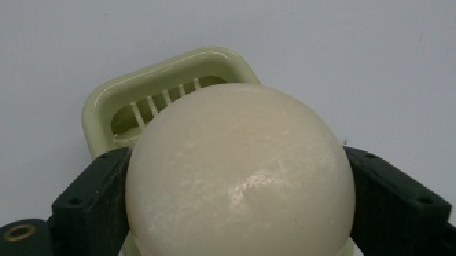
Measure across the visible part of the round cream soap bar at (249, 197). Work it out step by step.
Physical span ≈ 6.0 cm
Edge pixels: (127, 197), (353, 197)
Span in the image = 353 - 127 = 226 px
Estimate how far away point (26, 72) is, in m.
0.187
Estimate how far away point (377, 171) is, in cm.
7.9
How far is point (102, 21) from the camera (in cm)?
20.4
